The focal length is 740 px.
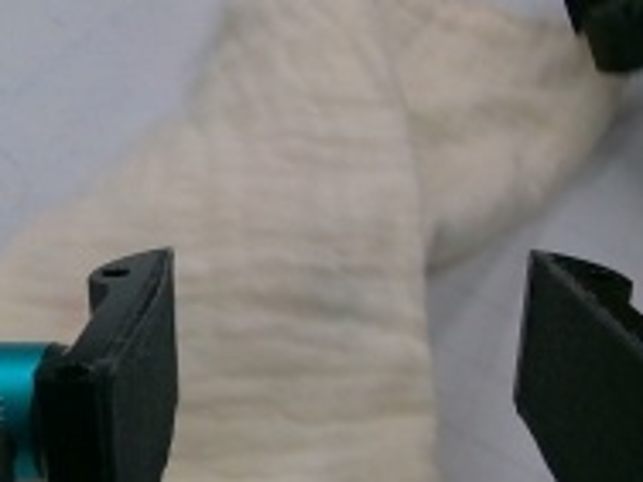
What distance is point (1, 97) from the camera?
219mm

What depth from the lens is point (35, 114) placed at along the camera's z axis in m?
0.216

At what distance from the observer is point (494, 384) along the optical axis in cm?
18.2

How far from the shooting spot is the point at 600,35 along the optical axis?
0.753 feet

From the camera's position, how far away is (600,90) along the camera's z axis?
25.4 cm

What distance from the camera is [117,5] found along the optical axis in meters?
0.258

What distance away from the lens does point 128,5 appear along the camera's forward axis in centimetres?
25.9

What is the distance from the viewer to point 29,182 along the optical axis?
0.199m

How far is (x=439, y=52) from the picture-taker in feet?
0.864
